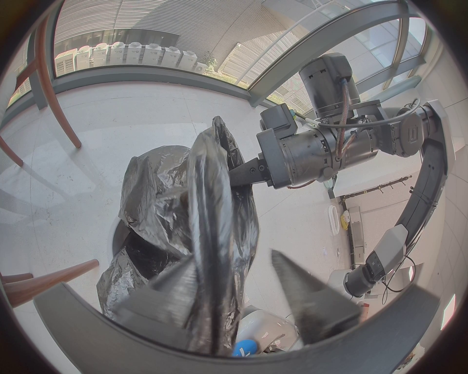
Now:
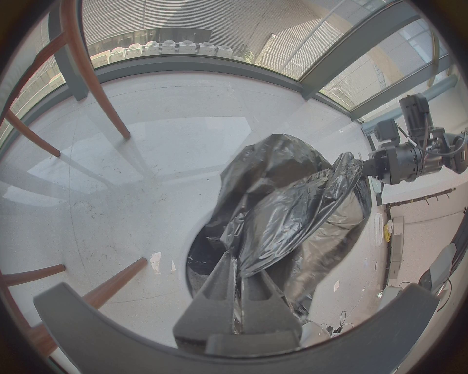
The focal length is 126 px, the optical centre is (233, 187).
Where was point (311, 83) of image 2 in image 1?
[258, 90]
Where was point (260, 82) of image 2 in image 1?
[208, 92]
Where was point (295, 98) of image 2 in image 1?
[243, 106]
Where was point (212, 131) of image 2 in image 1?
[154, 139]
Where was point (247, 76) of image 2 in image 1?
[195, 86]
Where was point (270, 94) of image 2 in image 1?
[217, 103]
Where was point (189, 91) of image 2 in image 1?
[137, 101]
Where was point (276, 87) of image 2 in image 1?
[223, 96]
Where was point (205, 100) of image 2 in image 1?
[151, 110]
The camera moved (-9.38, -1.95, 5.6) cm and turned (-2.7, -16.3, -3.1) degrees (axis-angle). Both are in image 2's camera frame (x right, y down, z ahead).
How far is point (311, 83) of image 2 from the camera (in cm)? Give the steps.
Match in image 1: (258, 90)
Lens distortion: too large to triangulate
Depth by eye ≈ 65.6 cm
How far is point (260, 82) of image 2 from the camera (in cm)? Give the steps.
Match in image 1: (208, 92)
Lens distortion: too large to triangulate
Depth by eye ≈ 59.6 cm
